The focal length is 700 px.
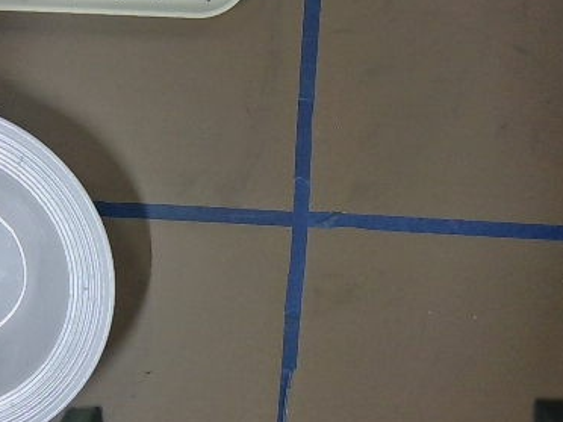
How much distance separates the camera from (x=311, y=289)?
0.462 m

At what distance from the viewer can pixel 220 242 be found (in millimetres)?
454

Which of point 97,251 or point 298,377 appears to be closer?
point 97,251

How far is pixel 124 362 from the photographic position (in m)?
0.470

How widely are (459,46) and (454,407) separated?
238 mm

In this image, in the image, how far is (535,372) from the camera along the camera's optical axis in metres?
0.478

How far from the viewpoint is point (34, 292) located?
0.449m

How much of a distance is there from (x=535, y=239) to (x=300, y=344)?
0.166 meters

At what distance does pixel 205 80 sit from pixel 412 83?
0.129m

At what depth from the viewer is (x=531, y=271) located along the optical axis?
1.518 feet

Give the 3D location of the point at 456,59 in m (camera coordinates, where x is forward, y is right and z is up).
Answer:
(0.432, 0.108, 0.093)

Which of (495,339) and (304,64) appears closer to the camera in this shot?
(304,64)

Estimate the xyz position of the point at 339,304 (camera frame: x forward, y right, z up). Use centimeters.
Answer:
(46.5, 3.8, -6.1)

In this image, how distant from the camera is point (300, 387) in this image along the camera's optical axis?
1.563 ft

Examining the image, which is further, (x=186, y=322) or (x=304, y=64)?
(x=186, y=322)

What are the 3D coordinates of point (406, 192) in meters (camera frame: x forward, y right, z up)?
(0.449, 0.079, 0.012)

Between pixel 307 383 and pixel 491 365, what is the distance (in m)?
0.121

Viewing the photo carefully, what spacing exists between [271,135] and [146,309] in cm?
14.0

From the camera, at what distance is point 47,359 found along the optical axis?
1.471ft

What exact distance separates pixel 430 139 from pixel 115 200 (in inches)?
7.98

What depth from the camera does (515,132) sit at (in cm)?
44.3
